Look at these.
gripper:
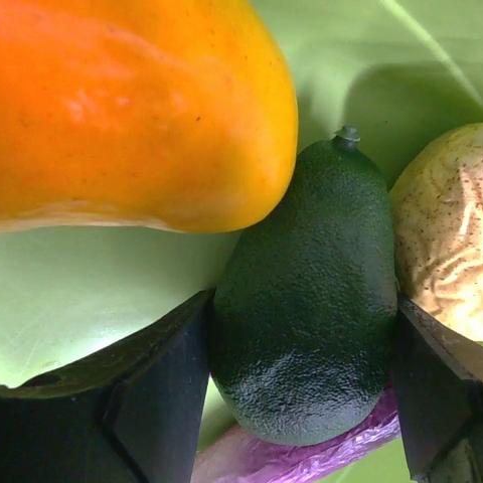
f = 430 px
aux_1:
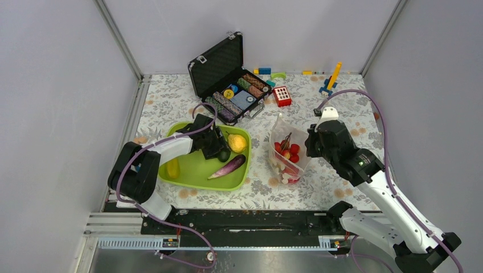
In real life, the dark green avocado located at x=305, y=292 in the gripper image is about 8.4 centimeters long.
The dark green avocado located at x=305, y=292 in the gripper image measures 4.9 centimeters across.
